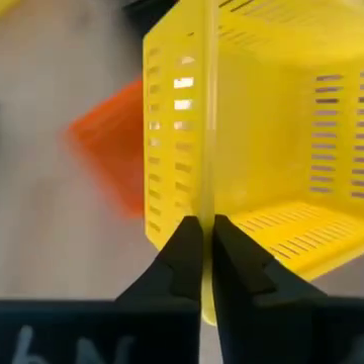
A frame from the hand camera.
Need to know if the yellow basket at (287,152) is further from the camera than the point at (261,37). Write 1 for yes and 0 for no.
1
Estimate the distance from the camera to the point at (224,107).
Around 201 mm.
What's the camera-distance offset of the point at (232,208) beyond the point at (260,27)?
Around 36 mm.
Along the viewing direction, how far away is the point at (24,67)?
Around 389 mm.
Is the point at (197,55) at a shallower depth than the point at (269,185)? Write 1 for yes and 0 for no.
1
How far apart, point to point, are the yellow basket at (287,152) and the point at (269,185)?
Around 28 mm.
